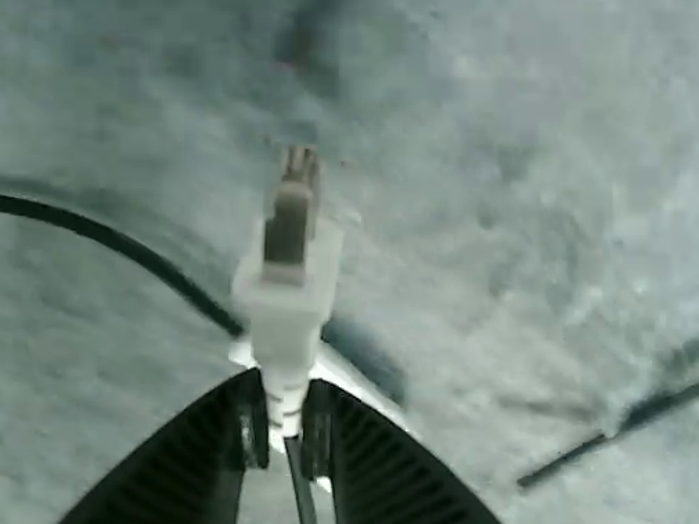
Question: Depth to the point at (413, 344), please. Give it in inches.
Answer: 7.4 in

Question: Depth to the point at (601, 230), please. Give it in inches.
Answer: 7.3 in

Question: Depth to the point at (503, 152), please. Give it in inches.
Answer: 7.0 in

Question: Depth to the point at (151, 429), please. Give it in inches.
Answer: 7.4 in

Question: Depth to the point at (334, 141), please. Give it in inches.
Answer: 6.9 in

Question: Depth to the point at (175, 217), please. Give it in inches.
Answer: 7.0 in

